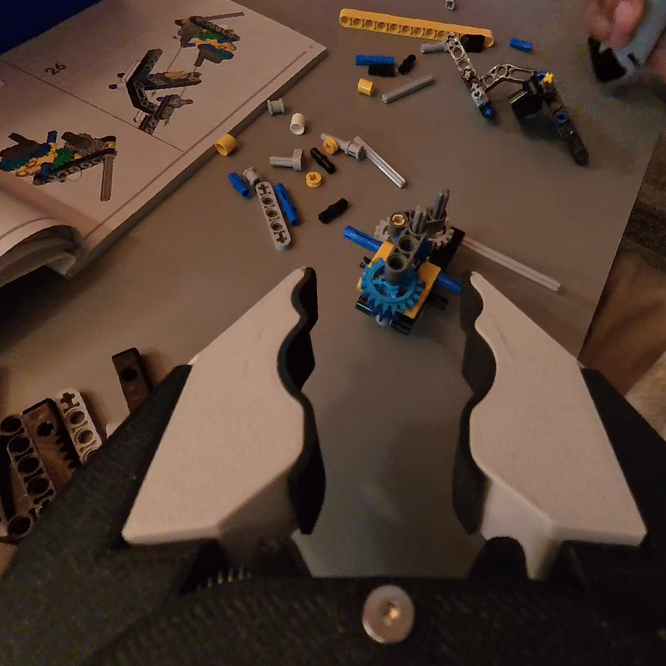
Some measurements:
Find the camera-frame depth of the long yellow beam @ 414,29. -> 10.8 in.
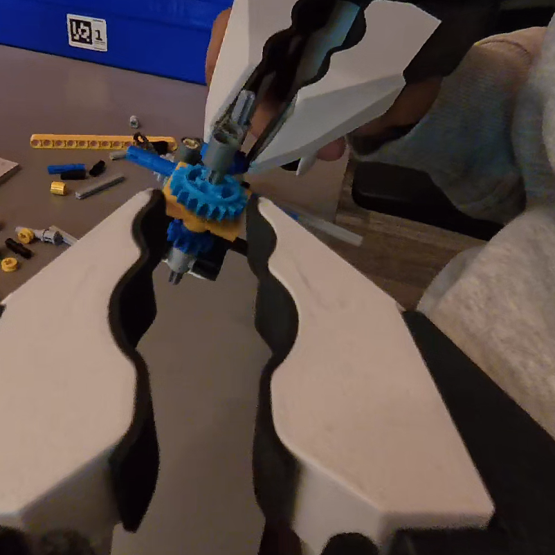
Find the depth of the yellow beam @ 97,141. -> 14.9 in.
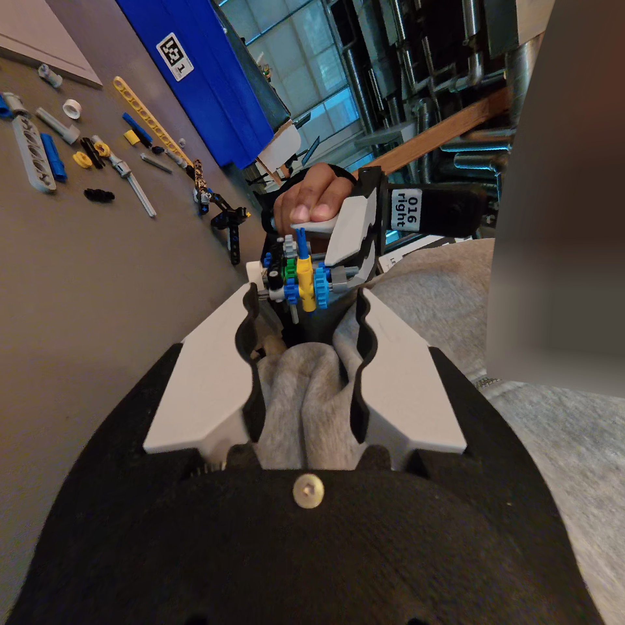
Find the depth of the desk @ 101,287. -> 4.8 in.
